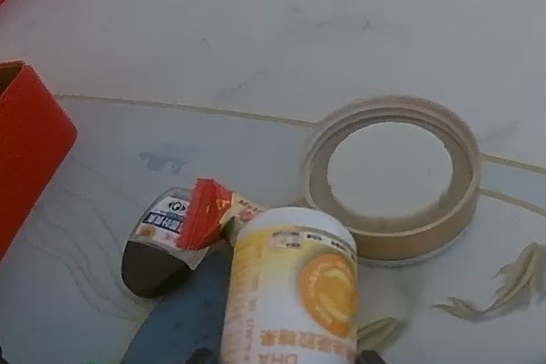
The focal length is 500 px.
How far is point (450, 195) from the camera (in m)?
0.18
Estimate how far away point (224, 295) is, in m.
0.21
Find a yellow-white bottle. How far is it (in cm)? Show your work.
Pixel: (292, 317)
Opposite edges: (221, 351), (356, 355)
Size in pixels = √((356 − 221)² + (355 − 351)²) = 135 px
Real size ≈ 3.7 cm
Distance from the camera = focal length × real size / size in pixels = 500 × 3.7 / 135 = 13.7 cm
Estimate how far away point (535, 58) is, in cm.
23.9
